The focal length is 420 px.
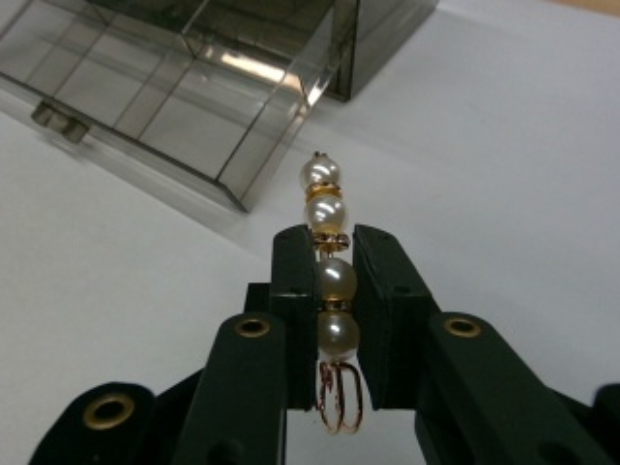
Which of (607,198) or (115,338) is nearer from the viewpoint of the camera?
(115,338)

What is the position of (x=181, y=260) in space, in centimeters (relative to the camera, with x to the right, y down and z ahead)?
(-5.6, 1.2, 17.9)

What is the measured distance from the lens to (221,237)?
0.19 metres

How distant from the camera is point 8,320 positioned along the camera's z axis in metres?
0.16

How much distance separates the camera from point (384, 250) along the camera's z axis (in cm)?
9.3

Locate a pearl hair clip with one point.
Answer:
(328, 262)

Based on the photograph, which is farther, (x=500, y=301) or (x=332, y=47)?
(x=332, y=47)

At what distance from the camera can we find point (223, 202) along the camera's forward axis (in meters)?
0.20

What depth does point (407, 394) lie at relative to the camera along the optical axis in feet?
0.26

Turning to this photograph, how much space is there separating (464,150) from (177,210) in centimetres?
14.8

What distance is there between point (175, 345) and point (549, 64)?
0.892 feet

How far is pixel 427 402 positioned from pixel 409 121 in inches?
7.40

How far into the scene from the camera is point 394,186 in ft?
0.67

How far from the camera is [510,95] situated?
248mm

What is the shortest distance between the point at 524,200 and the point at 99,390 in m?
0.20

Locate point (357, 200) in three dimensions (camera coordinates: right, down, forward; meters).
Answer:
(0.022, -0.015, 0.200)

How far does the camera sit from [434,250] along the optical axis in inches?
7.25

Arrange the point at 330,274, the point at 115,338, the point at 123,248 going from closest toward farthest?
the point at 330,274, the point at 115,338, the point at 123,248
